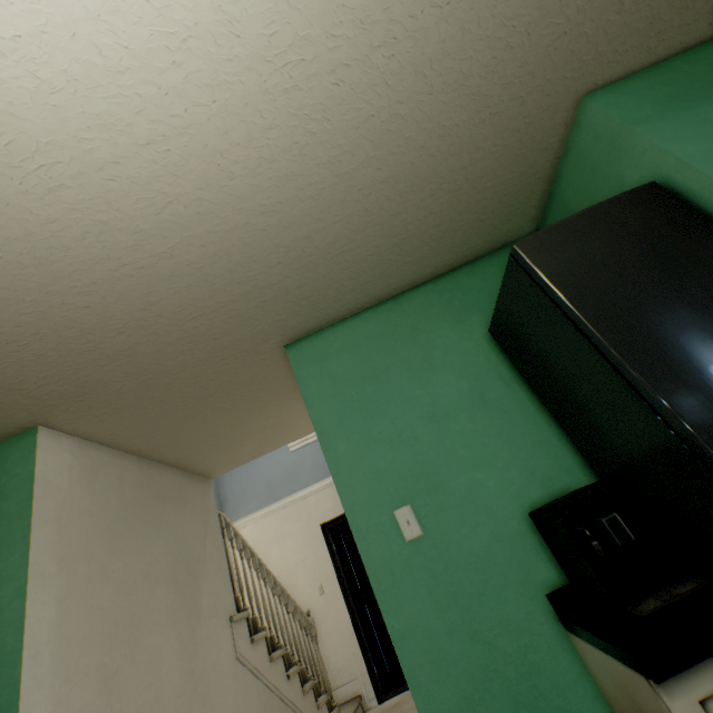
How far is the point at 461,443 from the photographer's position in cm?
165

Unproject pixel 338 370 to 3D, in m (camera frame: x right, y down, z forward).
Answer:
(-0.10, 0.08, 1.94)

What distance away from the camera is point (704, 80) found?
1424mm

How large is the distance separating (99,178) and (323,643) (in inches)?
224

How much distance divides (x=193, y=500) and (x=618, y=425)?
287 centimetres

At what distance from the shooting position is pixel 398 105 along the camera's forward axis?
1.24m

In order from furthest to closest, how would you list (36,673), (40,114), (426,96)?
(36,673)
(426,96)
(40,114)

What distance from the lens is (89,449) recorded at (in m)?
2.06

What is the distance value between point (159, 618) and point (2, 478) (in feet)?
3.64

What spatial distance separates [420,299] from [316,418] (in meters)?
0.90

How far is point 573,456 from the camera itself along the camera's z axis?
60.9 inches

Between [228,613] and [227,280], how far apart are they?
2505 millimetres

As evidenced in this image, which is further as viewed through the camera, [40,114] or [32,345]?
[32,345]

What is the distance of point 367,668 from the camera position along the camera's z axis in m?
4.51

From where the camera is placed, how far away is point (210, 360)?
1.93 meters

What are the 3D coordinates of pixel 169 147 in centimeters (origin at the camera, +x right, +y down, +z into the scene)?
(-56, -63, 108)

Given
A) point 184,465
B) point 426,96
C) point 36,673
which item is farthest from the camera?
point 184,465

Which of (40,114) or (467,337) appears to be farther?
(467,337)

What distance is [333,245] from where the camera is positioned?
1.62 metres

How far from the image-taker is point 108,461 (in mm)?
2154

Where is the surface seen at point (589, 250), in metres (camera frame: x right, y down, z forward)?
(0.80, -0.37, 1.22)

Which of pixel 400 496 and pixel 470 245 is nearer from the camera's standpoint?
pixel 400 496

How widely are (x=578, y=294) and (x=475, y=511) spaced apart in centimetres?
95
